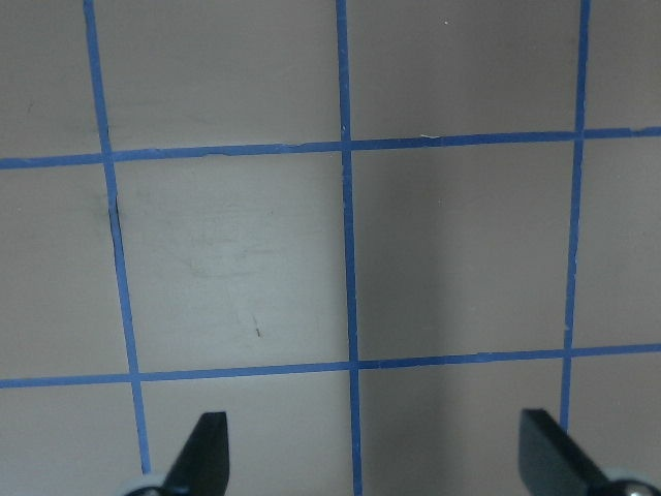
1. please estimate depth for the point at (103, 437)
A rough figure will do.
54 cm
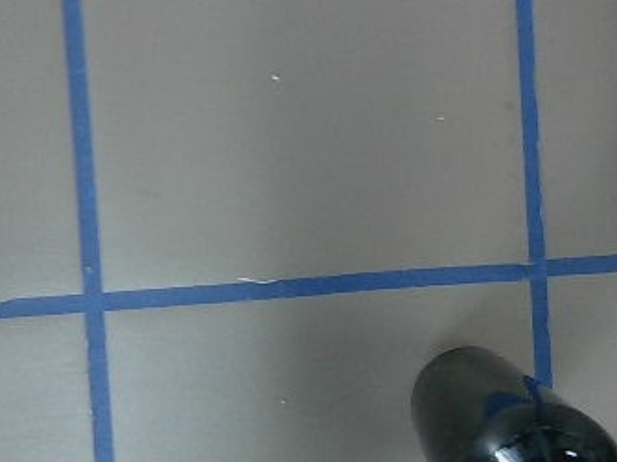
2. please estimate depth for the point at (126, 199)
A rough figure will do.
47 cm
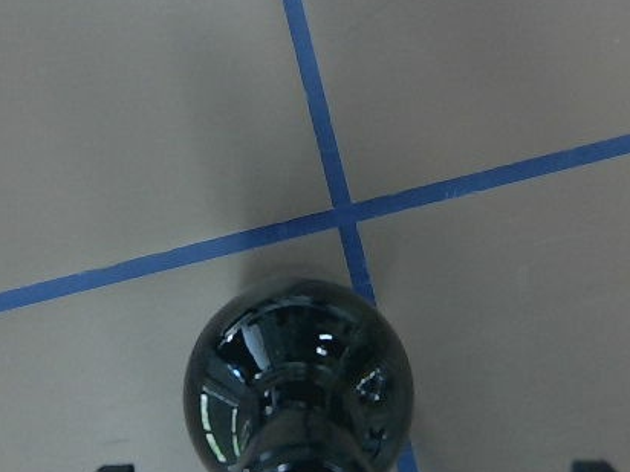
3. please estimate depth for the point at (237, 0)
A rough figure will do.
37 cm
